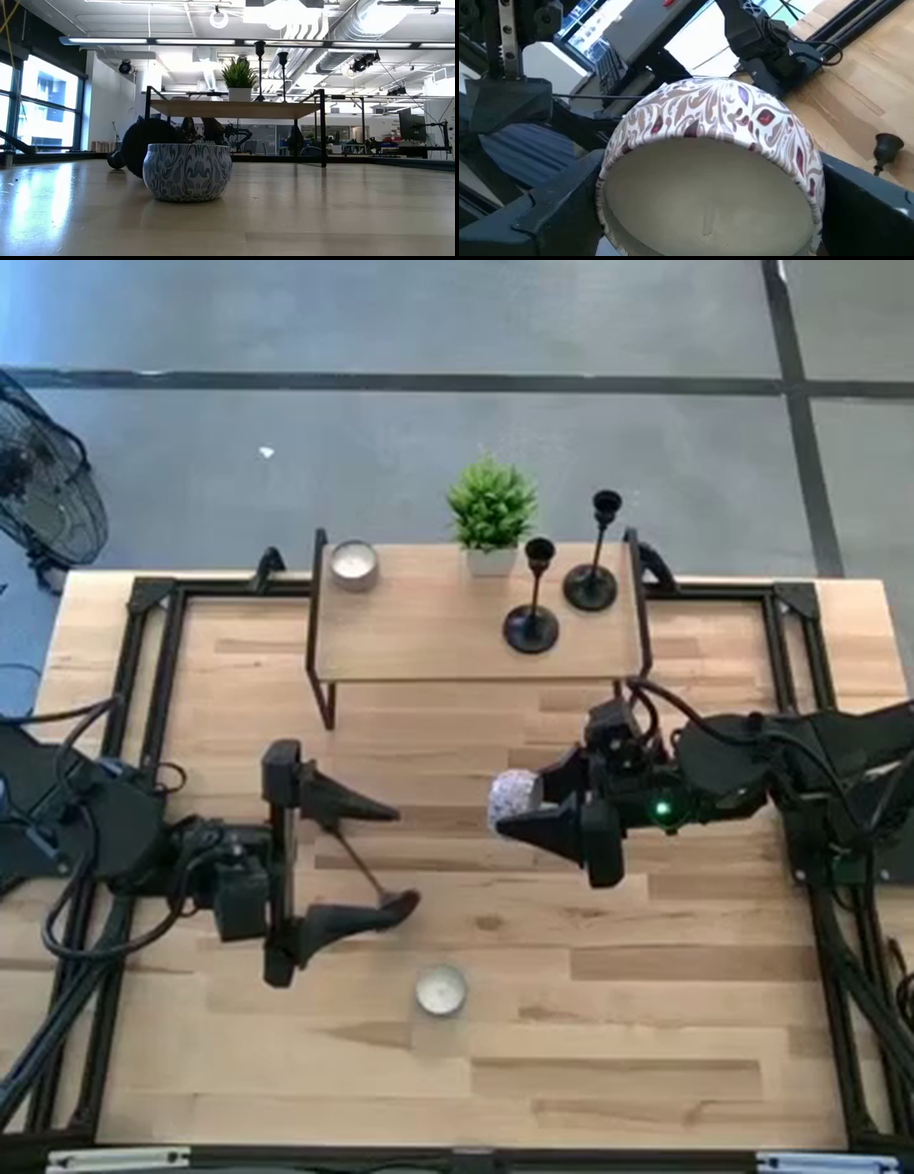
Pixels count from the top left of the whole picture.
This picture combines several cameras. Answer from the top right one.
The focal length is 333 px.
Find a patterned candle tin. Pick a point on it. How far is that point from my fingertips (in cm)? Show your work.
Where the fingertips would meet: at (713, 163), depth ~ 10.9 cm
Patterned candle tin: at (710, 181), depth ~ 9.6 cm
Forward = object depth - fingertip depth = 9.6 - 10.9 = -1.3 cm
Right of the fingertips ~ -0.2 cm
Down from the fingertips ~ 0.3 cm
Straight-line distance = sqrt(forward**2 + right**2 + down**2) = sqrt((-1.3)**2 + (-0.2)**2 + 0.3**2) = 1.3 cm
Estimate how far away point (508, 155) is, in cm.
280.2
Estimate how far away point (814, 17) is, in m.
0.735
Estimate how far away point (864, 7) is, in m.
0.632
